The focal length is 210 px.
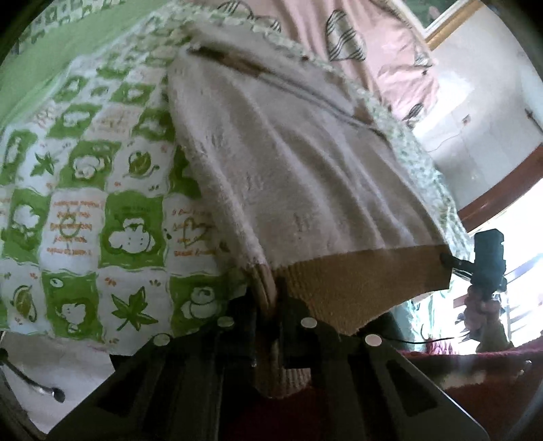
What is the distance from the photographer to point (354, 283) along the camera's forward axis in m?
0.164

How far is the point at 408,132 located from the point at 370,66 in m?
0.339

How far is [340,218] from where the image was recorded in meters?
0.197

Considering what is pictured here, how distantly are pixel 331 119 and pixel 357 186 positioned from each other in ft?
0.503

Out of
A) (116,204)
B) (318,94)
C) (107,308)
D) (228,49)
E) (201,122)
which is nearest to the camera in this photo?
(107,308)

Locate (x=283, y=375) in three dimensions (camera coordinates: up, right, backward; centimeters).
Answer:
(-8.1, 0.9, -9.5)

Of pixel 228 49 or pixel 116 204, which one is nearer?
pixel 116 204

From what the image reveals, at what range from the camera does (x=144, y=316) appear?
95 mm

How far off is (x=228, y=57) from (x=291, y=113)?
0.446 ft

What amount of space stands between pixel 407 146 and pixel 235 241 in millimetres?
689

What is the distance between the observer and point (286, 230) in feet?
0.530

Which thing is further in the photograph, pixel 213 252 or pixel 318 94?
pixel 318 94

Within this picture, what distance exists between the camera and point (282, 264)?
0.147 m

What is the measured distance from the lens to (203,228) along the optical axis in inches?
5.16

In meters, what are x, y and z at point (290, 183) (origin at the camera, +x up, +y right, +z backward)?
(0.040, 0.021, -0.182)

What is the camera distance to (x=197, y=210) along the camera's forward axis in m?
0.133

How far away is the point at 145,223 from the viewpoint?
0.368 feet
